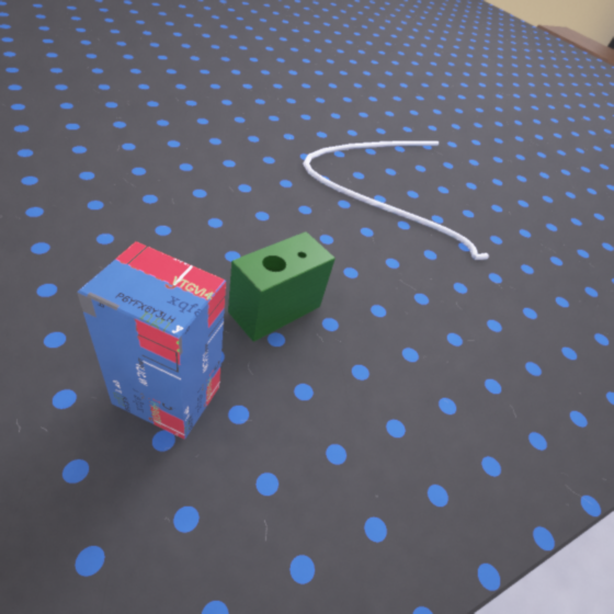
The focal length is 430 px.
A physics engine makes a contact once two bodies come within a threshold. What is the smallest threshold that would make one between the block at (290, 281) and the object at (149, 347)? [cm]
4.1 centimeters
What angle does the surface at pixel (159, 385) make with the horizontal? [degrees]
90 degrees
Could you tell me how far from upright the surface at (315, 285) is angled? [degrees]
0 degrees
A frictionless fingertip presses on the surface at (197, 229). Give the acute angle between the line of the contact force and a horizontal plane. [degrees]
90 degrees
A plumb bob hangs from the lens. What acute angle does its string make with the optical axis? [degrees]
43 degrees
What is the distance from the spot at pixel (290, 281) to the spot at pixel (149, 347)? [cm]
10.5 centimeters
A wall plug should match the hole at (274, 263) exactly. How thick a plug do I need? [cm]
1.5 centimeters
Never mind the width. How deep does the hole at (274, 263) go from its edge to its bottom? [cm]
1.1 centimeters
